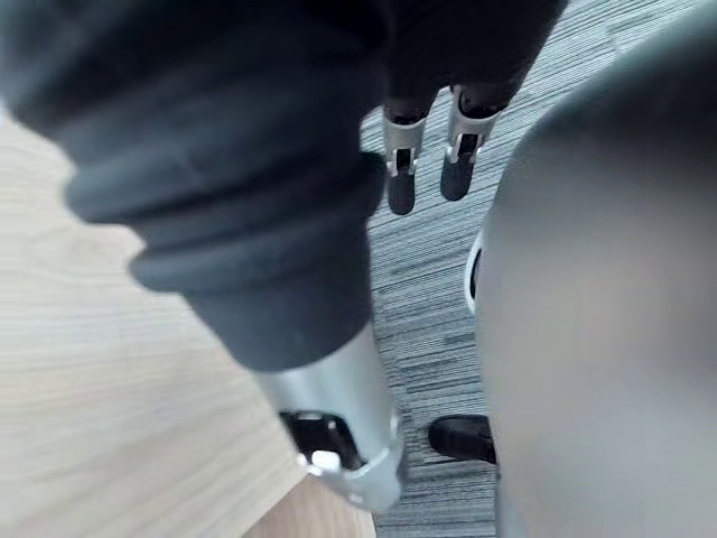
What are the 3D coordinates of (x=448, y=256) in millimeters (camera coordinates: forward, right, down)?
(617, 183, -49)

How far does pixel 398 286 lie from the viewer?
25.42 inches

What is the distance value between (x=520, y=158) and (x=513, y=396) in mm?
80

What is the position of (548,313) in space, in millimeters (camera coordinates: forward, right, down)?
(93, 55, 8)

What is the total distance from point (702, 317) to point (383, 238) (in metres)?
0.602

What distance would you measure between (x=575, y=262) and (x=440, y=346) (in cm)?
54.4

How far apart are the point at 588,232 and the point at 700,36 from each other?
0.051m

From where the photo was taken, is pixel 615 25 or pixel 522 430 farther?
pixel 615 25

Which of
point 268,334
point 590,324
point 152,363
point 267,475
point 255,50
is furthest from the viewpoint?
point 267,475

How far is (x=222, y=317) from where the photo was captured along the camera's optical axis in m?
0.063

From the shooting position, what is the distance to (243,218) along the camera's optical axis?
0.165 feet

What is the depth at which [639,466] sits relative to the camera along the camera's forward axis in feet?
0.245

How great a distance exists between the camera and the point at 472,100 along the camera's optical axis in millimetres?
119

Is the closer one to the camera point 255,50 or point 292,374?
point 255,50

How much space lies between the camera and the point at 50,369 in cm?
23.2

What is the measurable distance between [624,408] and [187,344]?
0.343 m

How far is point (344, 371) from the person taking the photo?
0.071 m

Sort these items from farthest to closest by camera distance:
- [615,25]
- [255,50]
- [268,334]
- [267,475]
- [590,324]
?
[615,25] → [267,475] → [590,324] → [268,334] → [255,50]

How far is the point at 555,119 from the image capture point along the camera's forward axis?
10.8 centimetres

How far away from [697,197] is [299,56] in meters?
0.088

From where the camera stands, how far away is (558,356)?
0.090 metres

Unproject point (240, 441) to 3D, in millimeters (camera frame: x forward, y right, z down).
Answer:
(371, -118, 173)

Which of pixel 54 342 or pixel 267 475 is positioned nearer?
pixel 54 342
